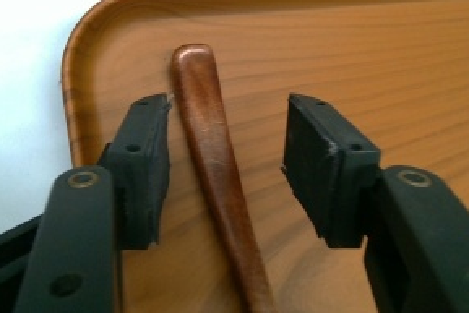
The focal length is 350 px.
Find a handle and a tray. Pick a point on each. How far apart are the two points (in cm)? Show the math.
Handle: at (193, 64), depth: about 12.1 cm
Tray: at (416, 47), depth: about 15.7 cm
Gap across the image: about 10.0 cm
Depth gap = 15.7 - 12.1 = 3.6 cm
Distance = sqrt(gap across the image^2 + depth gap^2) = sqrt(10.0^2 + 3.6^2) = 10.6 cm
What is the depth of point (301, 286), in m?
0.116
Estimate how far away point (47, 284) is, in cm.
4.9
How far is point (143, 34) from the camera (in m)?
0.125
